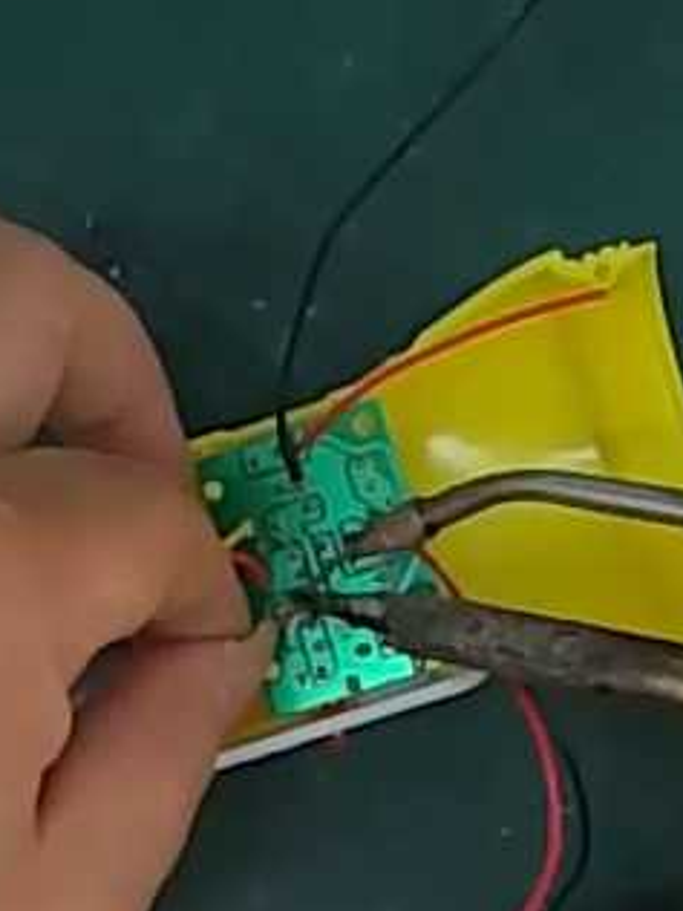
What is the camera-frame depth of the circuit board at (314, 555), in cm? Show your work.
Edges: (269, 421), (352, 701)
Physical size across the view ~ 3.7 cm
Size in the image = sqrt((352 - 269)**2 + (701 - 421)**2) = 292 px
Focal length ~ 1640 px
Depth = focal length * physical size / size in the image = 1640 * 3.7 / 292 = 20.8 cm
